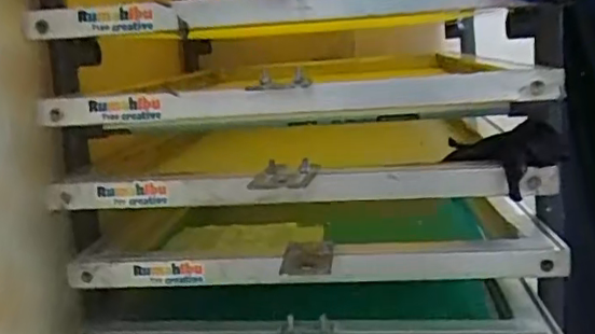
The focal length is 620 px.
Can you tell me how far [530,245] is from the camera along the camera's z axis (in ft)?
1.872

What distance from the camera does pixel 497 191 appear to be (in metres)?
0.548

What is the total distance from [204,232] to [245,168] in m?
0.092

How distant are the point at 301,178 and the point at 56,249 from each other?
29.2 centimetres

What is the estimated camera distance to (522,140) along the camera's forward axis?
0.588 meters

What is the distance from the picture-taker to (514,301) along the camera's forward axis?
0.606 metres

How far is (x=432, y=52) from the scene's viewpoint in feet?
3.958

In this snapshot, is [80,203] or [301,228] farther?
[301,228]

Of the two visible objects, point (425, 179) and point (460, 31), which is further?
point (460, 31)

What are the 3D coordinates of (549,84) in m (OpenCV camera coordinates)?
(0.211, -0.069, 0.522)

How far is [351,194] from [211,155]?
0.235 metres

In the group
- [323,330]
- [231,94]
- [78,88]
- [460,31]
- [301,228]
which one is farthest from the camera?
[460,31]

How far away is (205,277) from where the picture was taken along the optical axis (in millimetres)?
586

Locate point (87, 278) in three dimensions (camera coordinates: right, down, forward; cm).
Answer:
(-20.3, 10.8, 60.1)

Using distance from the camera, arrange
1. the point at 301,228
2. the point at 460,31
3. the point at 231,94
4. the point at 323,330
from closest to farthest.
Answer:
the point at 231,94 → the point at 323,330 → the point at 301,228 → the point at 460,31

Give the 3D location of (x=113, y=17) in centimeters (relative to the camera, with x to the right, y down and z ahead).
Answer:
(-16.2, -13.2, 54.9)

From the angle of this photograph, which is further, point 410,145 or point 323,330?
point 410,145

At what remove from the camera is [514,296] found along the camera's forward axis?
23.84 inches

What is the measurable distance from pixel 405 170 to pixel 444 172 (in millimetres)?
34

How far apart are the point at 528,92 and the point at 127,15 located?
0.352 metres

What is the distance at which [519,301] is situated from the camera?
60.5 cm

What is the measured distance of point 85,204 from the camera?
58.5cm

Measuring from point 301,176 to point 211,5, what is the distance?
0.559ft
